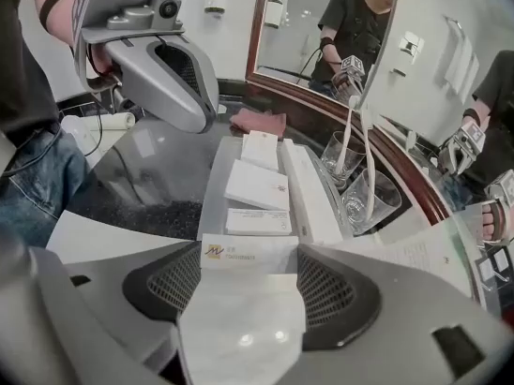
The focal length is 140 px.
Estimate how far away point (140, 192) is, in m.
0.212
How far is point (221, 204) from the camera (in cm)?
16.8
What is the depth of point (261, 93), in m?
0.461
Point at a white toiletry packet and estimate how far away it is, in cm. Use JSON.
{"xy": [242, 222], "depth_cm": 15.7}
